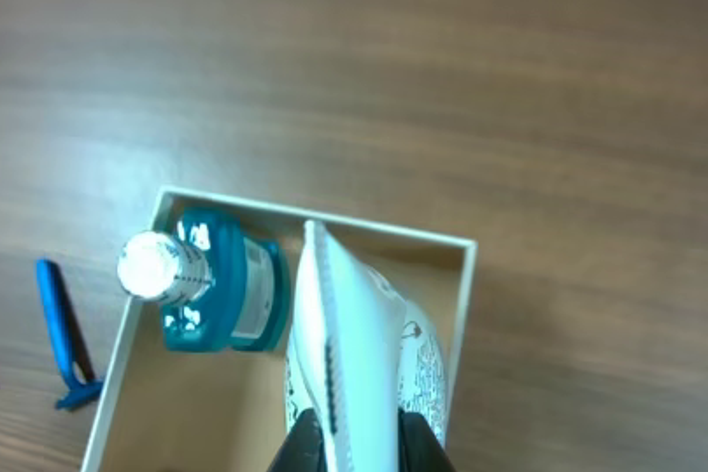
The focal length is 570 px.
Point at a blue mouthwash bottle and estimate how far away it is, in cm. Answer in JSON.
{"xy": [202, 271], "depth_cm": 27.0}
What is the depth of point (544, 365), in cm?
38.7
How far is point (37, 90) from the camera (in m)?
0.480
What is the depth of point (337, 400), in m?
0.073
